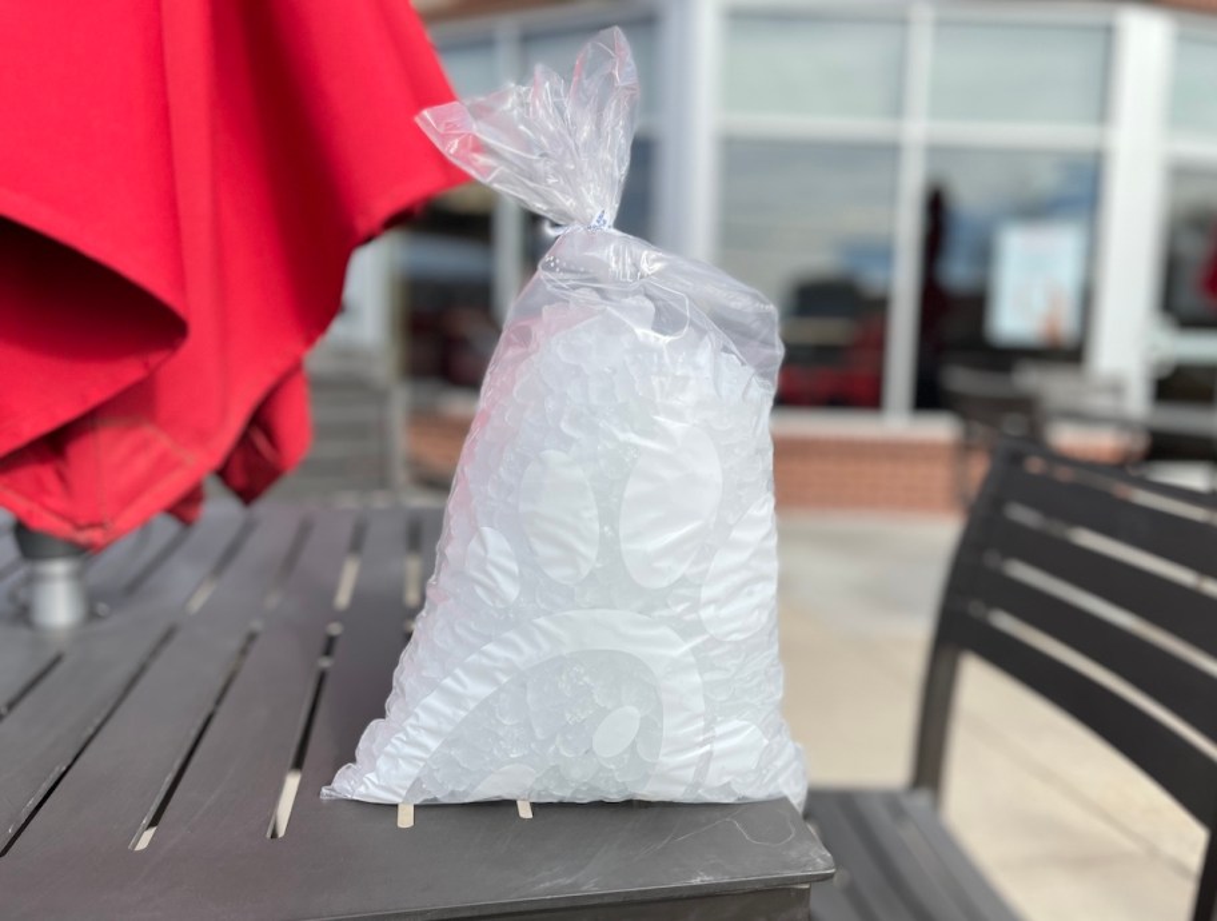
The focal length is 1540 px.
[request] How far is it from the point at column 43, row 737 over to the bag of ice located at column 595, row 505? Use a full sentence.
[reply] distance from the point at column 43, row 737 to the bag of ice located at column 595, row 505 is roughly 38.6 centimetres
[request] Give the 3D distance separating the point at column 42, row 585 and the point at column 102, row 458. Use a full sentence.
[reply] The Euclidean distance from the point at column 42, row 585 to the point at column 102, row 458 measures 13.5 centimetres.
[request] Is it the point at column 42, row 585 or the point at column 646, row 327 that's farther from the camera? Use a full sentence.
[reply] Looking at the point at column 42, row 585 and the point at column 646, row 327, the one further back is the point at column 42, row 585.
[request] Depth reading at the bag of ice located at column 595, row 505? Use a full sentence.
[reply] The camera sees the bag of ice located at column 595, row 505 at a depth of 89.0 centimetres.
[request] Please report the distance between the lens and the point at column 102, row 458. Use a full sentence.
[reply] Looking through the camera, the point at column 102, row 458 is about 100.7 centimetres away.
[request] Please report the distance between the lens and the point at column 43, row 737. Use a full sentence.
[reply] The range from the camera to the point at column 43, row 737 is 96.7 centimetres.
